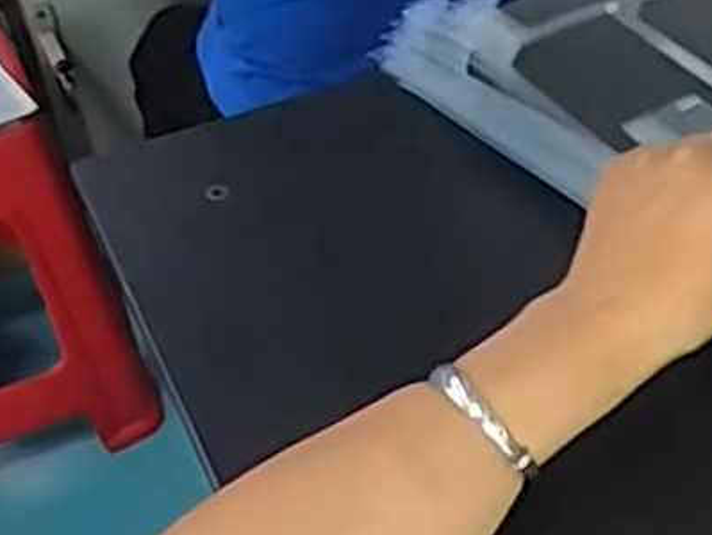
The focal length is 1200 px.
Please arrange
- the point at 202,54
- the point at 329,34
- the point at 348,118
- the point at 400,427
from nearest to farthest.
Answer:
the point at 400,427
the point at 348,118
the point at 329,34
the point at 202,54

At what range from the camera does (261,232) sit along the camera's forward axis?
653 mm

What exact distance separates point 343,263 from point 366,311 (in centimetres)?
3.0

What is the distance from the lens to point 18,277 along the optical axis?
5.523 feet

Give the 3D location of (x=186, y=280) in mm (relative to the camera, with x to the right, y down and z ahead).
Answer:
(-90, 7, 635)

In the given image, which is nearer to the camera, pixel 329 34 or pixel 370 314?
pixel 370 314

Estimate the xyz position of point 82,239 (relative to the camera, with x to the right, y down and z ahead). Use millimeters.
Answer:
(-297, -30, 1302)

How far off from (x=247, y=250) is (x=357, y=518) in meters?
0.24

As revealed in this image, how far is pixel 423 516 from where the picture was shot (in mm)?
451

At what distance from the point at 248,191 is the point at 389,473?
0.840ft

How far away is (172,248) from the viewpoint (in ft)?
2.12

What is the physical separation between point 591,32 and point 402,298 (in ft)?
0.69

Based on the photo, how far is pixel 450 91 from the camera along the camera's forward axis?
2.278 ft

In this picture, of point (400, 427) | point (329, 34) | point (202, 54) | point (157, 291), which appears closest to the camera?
point (400, 427)

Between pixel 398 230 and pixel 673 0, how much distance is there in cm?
23.3

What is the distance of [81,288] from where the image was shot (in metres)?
1.35

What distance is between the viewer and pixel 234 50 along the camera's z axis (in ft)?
3.46

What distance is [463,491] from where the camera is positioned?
1.502ft

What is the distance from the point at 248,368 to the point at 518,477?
0.643 ft

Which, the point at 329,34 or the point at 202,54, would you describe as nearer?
the point at 329,34

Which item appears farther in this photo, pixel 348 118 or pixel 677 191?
pixel 348 118

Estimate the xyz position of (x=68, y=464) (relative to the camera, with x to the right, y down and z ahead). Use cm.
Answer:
(-35.4, 24.3, 149.0)

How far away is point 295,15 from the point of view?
0.97 m
